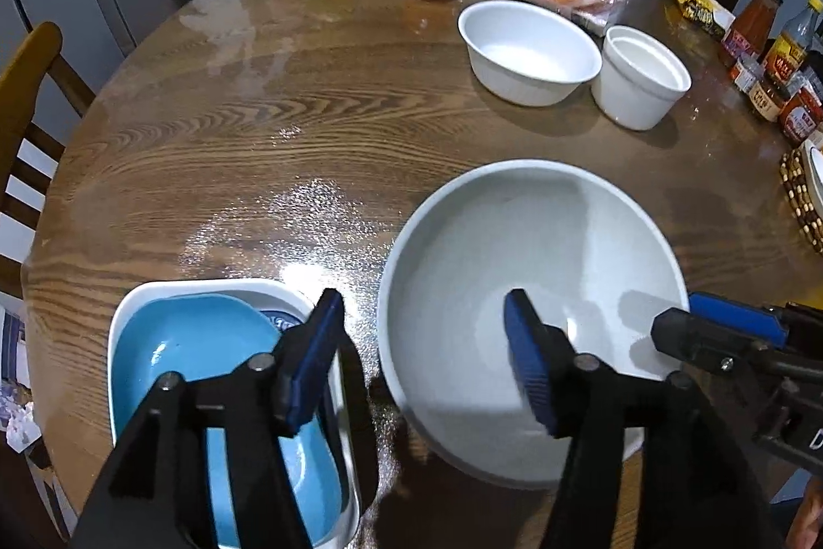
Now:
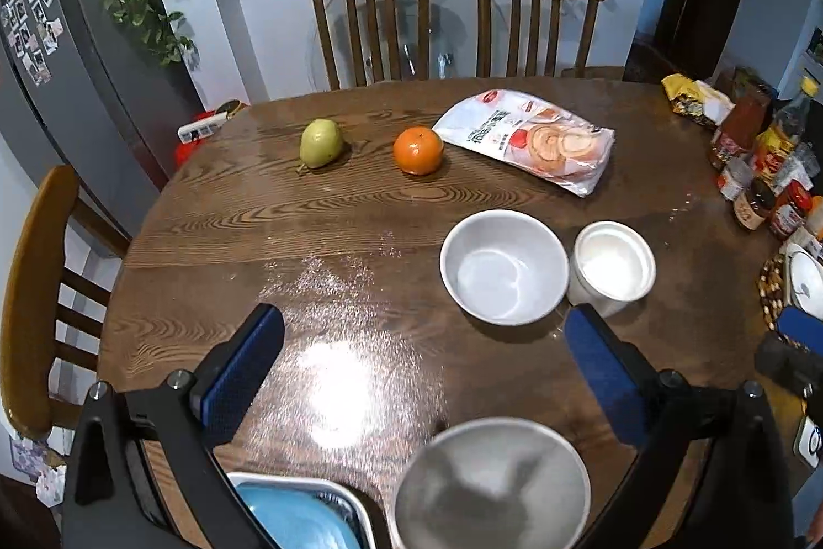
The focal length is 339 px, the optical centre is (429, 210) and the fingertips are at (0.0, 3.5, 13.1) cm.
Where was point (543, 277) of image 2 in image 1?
[572, 56]
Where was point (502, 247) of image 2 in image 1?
[524, 31]
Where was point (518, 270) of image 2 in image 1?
[543, 49]
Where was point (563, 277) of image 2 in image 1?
[595, 57]
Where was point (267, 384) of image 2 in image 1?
[225, 176]
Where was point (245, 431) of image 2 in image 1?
[183, 239]
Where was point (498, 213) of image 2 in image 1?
[519, 4]
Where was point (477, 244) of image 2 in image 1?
[497, 23]
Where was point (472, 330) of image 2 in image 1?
[490, 114]
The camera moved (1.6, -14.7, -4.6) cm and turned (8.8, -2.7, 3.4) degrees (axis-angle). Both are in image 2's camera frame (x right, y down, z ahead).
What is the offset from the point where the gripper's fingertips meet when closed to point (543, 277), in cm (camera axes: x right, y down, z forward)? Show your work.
Match in image 1: (572, 56)
Lens distortion: too large to triangulate
Depth ≈ 30.3 cm
Right of the camera ≈ 10.8 cm
Down from the camera ≈ 6.3 cm
From the fingertips = (right, down, depth) − fingertips = (10.8, 6.3, 30.3) − (0.0, 3.5, 13.1) = (10.8, 2.8, 17.2) cm
Would the fingertips close on that exact spot? no
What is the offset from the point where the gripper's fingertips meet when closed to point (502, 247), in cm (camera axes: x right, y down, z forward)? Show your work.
Match in image 1: (524, 31)
Lens distortion: too large to triangulate
Depth ≈ 33.4 cm
Right of the camera ≈ 7.4 cm
Down from the camera ≈ 3.7 cm
From the fingertips = (right, down, depth) − fingertips = (7.4, 3.7, 33.4) − (0.0, 3.5, 13.1) = (7.4, 0.2, 20.3) cm
Would the fingertips close on that exact spot? no
